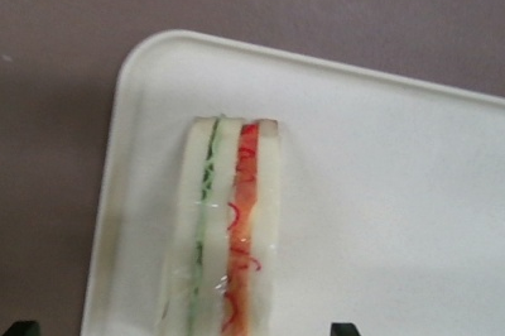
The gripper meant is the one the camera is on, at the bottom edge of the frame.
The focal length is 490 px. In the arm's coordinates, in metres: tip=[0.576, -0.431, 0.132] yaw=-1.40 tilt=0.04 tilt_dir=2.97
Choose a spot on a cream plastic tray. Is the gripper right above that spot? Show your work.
Cream plastic tray: at (475, 229)
Where the gripper would land: (200, 253)
Gap right in the picture ≈ 0.162 m
Gap up in the picture ≈ -0.012 m, ignoring height (the point only appears above the landing spot because of the viewpoint)
Picture right, in the arm's axes = (cos(yaw), sin(yaw)) = (cos(-1.40), sin(-1.40)) = (0.170, -0.985)
Picture up, in the arm's axes = (-sin(yaw), cos(yaw)) = (0.985, 0.170)
Move = gap right × picture right + gap up × picture up = 0.162 × (0.170, -0.985) + (-0.012) × (0.985, 0.170) = (0.016, -0.162) m
Target = tip + move = (0.576, -0.431) + (0.016, -0.162) = (0.592, -0.593) m
Distance to move = √(0.016² + (-0.162)²) = 0.163 m
Lined up (within 0.02 m)? 0.163 ≥ 0.02, so no
